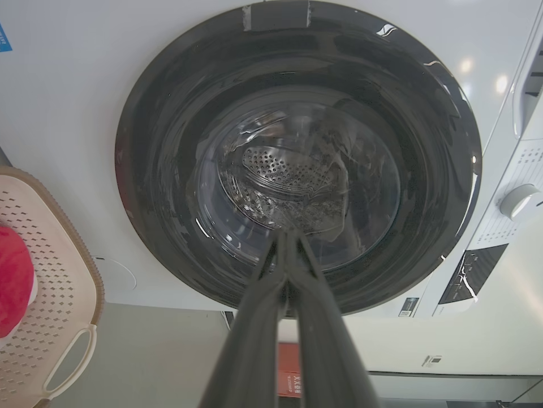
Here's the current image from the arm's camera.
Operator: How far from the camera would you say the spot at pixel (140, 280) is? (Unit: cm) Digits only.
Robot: 59.4
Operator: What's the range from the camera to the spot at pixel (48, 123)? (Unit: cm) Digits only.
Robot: 38.1
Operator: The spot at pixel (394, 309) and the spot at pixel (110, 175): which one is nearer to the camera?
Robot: spot at pixel (110, 175)
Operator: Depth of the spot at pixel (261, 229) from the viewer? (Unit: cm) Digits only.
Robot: 49.3
